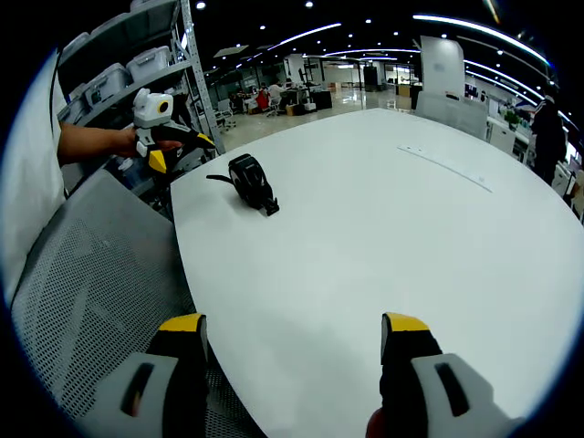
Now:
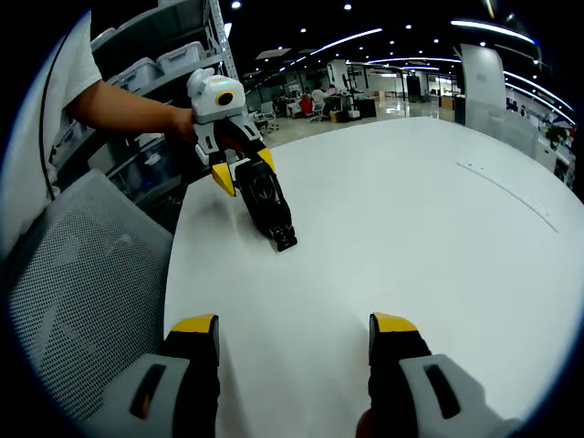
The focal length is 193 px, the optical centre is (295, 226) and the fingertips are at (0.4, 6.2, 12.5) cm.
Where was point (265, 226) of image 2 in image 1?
[256, 202]
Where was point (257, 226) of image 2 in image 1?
[249, 204]
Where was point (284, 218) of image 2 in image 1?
[268, 195]
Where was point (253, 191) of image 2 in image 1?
[246, 175]
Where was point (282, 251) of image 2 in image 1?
[270, 216]
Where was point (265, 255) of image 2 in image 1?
[259, 222]
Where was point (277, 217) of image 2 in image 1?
[263, 195]
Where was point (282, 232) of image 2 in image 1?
[268, 203]
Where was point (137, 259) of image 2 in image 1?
[150, 245]
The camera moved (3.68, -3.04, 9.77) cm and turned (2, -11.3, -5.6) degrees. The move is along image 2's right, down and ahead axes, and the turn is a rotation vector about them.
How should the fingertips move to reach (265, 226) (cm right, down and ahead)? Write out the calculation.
Same point in image 1: (256, 202)
Lens distortion: small
Without the rotation = (256, 202) rotated by (-2, 11.3, 5.6) degrees = (297, 207)
Disparity in x = 297 - 265 = 32 px
Pixels from centre = 297 - 295 = 2 px
Depth = (focal length * move right - pixels from centre * move ahead) / disparity = (193 * 3.68 - 2 * 9.77) / 32 = (710.24 - 19.54) / 32 = 690.7 / 32 = 21.6 cm
Right of the camera = (x - centre x) * depth / focal length = (265 - 295) * 21.6 / 193 = -3.4 cm
Down from the camera = (y - centre y) * depth / focal length = (226 - 226) * 21.6 / 193 = 0.0 cm
Offset = (right, down, depth) - fingertips = (-3.4, 0.0, 21.6) - (0.4, 6.2, 12.5) = (-3.8, -6.2, 9.1) cm
Would closing now pinch that exact spot? no
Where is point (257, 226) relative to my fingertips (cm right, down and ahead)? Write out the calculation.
Same point in image 1: (249, 204)
Lens distortion: small
Without the rotation = (249, 204) rotated by (-2, 11.3, 5.6) degrees = (290, 209)
Disparity in x = 290 - 257 = 33 px
Pixels from centre = 290 - 295 = -5 px
Depth = (focal length * move right - pixels from centre * move ahead) / disparity = (193 * 3.68 - (-5) * 9.77) / 33 = (710.24 - (-48.85)) / 33 = 759.09 / 33 = 23.0 cm
Right of the camera = (x - centre x) * depth / focal length = (257 - 295) * 23.0 / 193 = -4.5 cm
Down from the camera = (y - centre y) * depth / focal length = (226 - 226) * 23.0 / 193 = 0.0 cm
Offset = (right, down, depth) - fingertips = (-4.5, 0.0, 23.0) - (0.4, 6.2, 12.5) = (-4.9, -6.2, 10.5) cm
Would closing now pinch that exact spot? no
